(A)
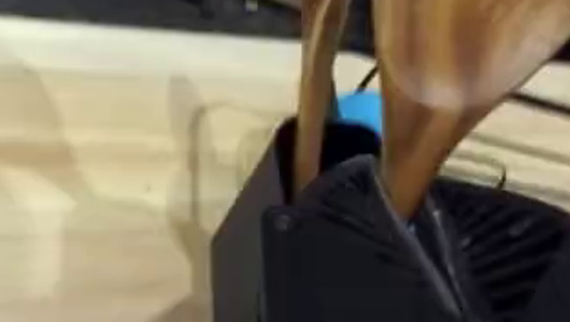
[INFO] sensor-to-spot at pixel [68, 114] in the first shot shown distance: 0.387 metres
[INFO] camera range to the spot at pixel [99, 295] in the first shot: 0.339 metres
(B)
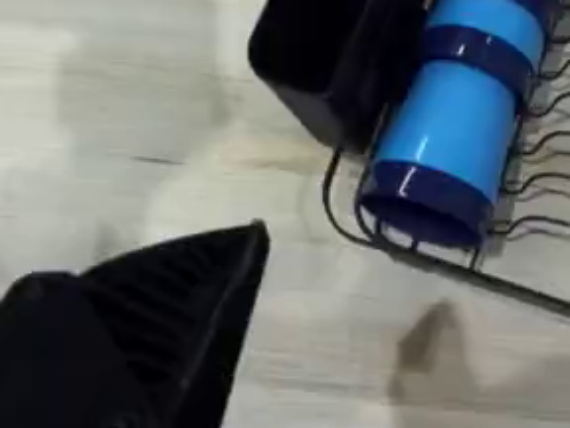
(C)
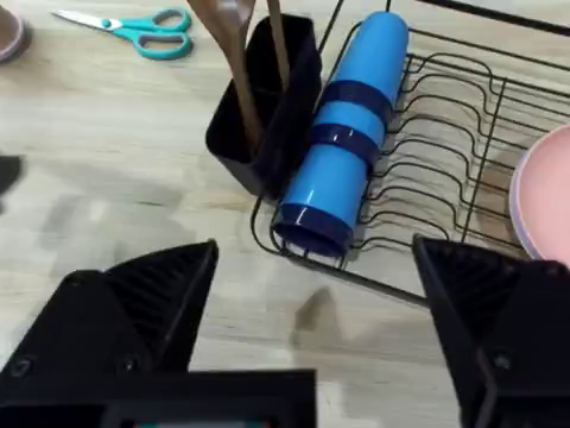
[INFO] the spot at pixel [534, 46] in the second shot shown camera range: 0.399 metres
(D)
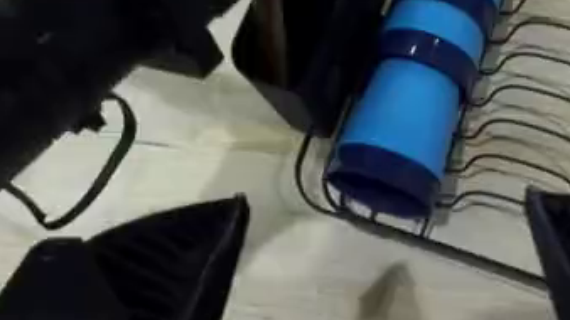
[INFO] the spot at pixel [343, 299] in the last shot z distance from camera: 0.452 metres
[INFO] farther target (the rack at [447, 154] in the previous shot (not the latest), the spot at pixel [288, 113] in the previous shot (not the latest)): the rack at [447, 154] in the previous shot (not the latest)
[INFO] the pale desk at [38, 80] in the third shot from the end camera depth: 0.561 metres
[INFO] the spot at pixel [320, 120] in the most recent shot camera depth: 0.423 metres
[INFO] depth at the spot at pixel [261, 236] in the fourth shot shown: 0.478 metres
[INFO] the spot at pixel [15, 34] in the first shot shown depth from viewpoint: 0.401 metres
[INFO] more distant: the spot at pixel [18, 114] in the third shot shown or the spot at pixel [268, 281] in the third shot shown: the spot at pixel [18, 114] in the third shot shown
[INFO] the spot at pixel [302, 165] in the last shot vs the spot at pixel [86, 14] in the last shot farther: the spot at pixel [302, 165] in the last shot
